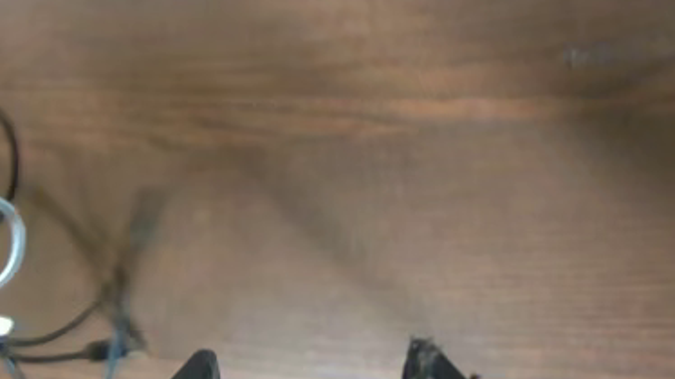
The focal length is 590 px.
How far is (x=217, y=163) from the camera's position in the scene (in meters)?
0.441

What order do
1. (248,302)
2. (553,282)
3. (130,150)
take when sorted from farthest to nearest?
(130,150) → (248,302) → (553,282)

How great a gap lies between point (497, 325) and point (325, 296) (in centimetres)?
11.3

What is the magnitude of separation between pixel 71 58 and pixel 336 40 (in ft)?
0.764

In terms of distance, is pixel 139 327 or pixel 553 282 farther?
pixel 139 327

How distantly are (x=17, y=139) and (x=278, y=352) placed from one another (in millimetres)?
291

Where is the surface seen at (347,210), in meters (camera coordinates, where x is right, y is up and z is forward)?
(0.006, -0.015, 0.414)

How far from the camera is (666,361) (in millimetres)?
357

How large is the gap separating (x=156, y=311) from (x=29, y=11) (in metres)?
0.302

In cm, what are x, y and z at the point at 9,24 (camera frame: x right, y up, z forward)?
(-29.8, 15.0, 51.1)

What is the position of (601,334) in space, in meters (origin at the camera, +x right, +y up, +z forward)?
(0.160, -0.089, 0.367)

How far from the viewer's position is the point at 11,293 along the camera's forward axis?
45.0cm

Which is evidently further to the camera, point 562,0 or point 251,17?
point 251,17

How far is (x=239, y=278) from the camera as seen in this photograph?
417mm

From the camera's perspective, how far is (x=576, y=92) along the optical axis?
40.2 cm

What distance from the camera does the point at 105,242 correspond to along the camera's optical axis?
44.4cm

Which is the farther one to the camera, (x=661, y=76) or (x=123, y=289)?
(x=123, y=289)

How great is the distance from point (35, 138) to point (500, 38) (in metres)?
0.380

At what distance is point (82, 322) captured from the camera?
433 mm

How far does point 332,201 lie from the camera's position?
16.42 inches

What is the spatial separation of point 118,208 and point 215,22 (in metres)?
0.168

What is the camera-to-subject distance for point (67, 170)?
465 mm

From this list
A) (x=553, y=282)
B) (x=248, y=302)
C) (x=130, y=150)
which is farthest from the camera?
(x=130, y=150)
